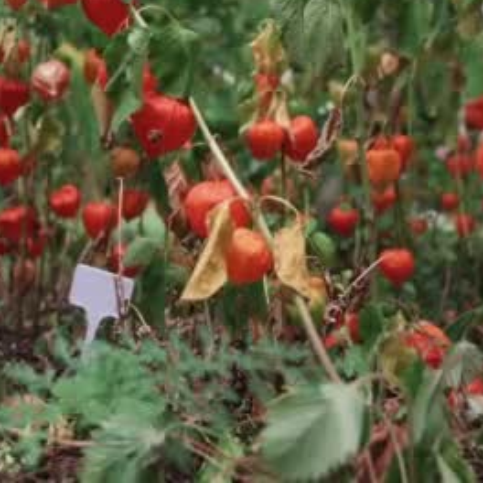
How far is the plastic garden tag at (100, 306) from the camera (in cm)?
110.5
